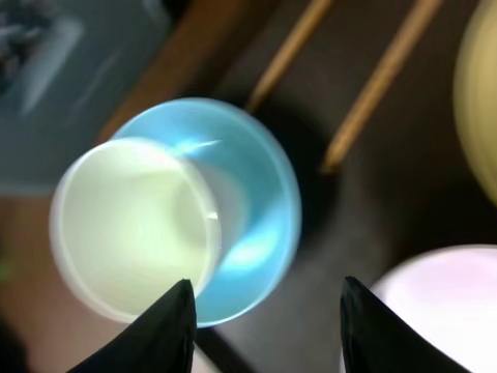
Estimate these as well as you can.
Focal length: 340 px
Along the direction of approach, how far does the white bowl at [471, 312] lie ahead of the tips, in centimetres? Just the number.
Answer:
6.1
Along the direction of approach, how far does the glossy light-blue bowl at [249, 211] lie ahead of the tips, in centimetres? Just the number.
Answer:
10.9
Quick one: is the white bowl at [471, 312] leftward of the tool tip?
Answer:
No.
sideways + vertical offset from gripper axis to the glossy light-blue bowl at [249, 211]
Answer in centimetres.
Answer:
0.8 left / 2.9 down
